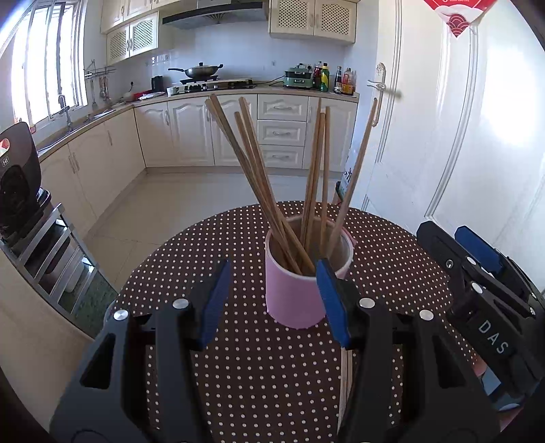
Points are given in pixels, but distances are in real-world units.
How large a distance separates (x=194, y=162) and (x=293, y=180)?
0.926m

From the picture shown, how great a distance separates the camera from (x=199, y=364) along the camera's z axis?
18.0 cm

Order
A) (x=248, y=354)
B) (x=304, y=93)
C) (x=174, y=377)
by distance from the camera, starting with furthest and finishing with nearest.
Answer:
1. (x=304, y=93)
2. (x=248, y=354)
3. (x=174, y=377)

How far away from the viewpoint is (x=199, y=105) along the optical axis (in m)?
1.487

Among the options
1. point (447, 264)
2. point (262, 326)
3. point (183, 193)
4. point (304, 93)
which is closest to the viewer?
point (447, 264)

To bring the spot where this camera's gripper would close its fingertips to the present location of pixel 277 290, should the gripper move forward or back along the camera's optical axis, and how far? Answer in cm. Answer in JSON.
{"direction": "forward", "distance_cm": 6.0}

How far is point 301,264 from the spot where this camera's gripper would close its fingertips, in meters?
0.065

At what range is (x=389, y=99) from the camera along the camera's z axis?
1.710ft

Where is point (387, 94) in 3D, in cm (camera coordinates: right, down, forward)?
(35.7, -36.9, 52.4)

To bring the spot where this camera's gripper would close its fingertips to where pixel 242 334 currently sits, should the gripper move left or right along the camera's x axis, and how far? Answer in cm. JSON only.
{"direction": "left", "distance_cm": 3.8}

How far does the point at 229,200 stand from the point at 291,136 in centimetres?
71.4

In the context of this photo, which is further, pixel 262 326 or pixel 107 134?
pixel 107 134

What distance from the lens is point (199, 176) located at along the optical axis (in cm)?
184.9

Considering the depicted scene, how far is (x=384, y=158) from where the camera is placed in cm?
62.4

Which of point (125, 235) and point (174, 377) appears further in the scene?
point (125, 235)

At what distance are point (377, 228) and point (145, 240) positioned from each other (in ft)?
4.453

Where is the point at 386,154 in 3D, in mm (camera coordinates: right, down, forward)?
(367, -185, 605)

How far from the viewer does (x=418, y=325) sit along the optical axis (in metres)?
0.061

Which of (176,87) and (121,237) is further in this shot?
(176,87)

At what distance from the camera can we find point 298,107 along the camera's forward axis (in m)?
1.483

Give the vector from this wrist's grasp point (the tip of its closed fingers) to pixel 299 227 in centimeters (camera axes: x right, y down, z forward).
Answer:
(2.4, -2.0, 6.4)

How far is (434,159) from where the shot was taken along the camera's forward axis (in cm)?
38.3

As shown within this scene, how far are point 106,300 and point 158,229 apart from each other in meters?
0.673

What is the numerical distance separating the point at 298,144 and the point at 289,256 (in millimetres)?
1618

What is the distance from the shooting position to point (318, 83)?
1.533 metres

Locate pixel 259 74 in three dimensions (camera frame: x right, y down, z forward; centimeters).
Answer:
(-14.7, -131.9, 173.1)

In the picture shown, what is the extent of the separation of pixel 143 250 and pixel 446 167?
1.488m
